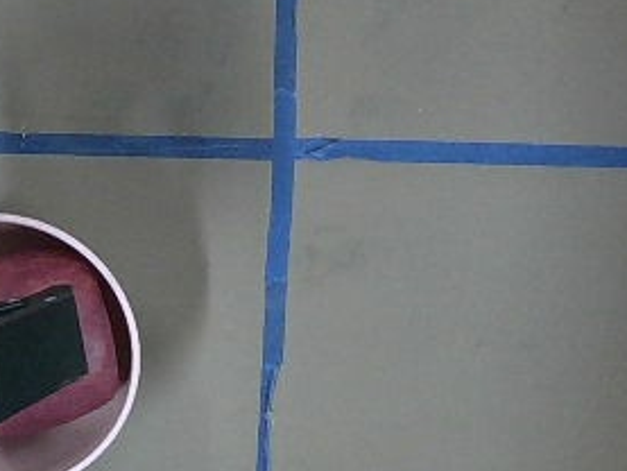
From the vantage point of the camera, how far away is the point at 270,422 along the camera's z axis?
50.1 centimetres

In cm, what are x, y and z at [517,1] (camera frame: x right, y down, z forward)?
(9.0, -10.4, 48.0)

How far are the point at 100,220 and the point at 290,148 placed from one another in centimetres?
9.3

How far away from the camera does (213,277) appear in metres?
0.49

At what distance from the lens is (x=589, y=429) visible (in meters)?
0.52

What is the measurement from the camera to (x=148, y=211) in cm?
47.7

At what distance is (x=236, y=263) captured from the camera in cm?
48.6

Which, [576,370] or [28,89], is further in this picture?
[576,370]

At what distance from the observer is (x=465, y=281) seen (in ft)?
1.64

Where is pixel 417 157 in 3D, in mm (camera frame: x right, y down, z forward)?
(47, -36, 487)

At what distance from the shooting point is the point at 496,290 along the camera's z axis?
502mm

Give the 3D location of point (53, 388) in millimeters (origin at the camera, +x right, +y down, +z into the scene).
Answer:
(-83, 49, 328)

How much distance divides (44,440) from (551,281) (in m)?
0.24

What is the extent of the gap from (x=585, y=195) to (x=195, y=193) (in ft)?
0.58

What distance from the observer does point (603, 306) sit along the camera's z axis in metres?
0.51

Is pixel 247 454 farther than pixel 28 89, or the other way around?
pixel 247 454

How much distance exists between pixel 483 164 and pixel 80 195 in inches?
7.25

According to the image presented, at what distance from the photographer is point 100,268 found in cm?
42.9

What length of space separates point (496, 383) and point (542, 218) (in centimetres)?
8.1

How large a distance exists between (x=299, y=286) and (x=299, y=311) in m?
0.01

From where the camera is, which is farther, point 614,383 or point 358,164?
point 614,383
